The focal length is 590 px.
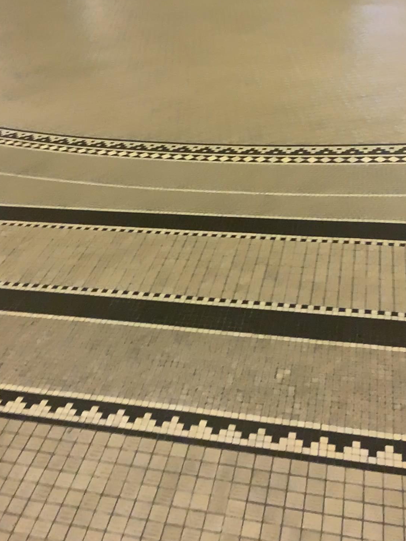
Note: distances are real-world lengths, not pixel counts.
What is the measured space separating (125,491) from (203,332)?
1.94 ft

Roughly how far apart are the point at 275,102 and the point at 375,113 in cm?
61

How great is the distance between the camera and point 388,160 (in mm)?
2765

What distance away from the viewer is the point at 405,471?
143cm

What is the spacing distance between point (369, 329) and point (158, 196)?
1.23 m

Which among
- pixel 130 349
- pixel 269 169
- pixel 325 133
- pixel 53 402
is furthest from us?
pixel 325 133

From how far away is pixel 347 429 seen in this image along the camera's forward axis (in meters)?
1.55

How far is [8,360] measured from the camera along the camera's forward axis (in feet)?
6.23

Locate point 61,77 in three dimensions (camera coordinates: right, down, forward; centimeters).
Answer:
(-106, -144, 433)

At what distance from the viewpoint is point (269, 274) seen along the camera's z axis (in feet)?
7.01

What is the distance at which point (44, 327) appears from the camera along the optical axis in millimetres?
2020

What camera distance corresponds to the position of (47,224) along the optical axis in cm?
259

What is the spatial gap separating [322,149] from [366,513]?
1.96m

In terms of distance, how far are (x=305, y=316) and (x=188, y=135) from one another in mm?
1624

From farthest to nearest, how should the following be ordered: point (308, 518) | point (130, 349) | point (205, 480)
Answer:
point (130, 349), point (205, 480), point (308, 518)

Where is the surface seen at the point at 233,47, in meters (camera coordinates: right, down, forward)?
(0.24, -1.75, 4.55)

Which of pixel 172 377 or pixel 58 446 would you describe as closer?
pixel 58 446

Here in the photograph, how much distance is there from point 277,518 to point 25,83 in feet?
12.6

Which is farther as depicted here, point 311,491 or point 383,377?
point 383,377

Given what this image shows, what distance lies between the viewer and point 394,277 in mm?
2039

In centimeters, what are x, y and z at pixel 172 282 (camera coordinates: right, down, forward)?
(-11, 5, 216)

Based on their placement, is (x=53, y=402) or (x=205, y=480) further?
(x=53, y=402)

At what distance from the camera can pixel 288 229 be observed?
2353 millimetres
